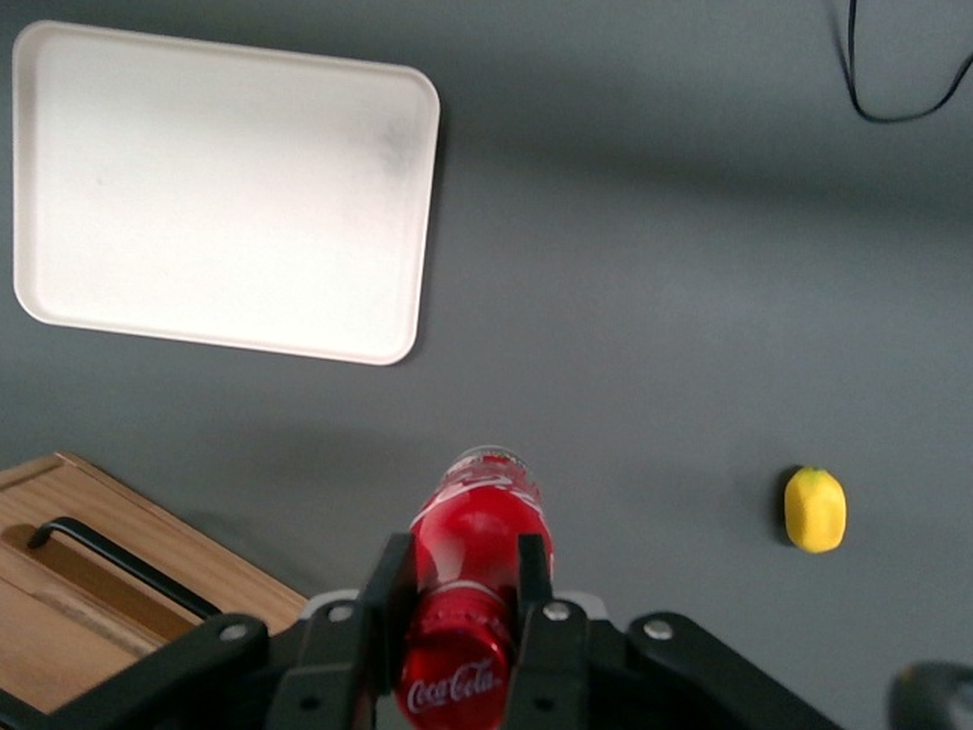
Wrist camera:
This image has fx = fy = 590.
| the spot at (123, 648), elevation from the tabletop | 169 millimetres. |
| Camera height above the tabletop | 558 millimetres. |
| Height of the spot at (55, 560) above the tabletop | 134 millimetres. |
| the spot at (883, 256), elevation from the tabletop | 0 millimetres. |
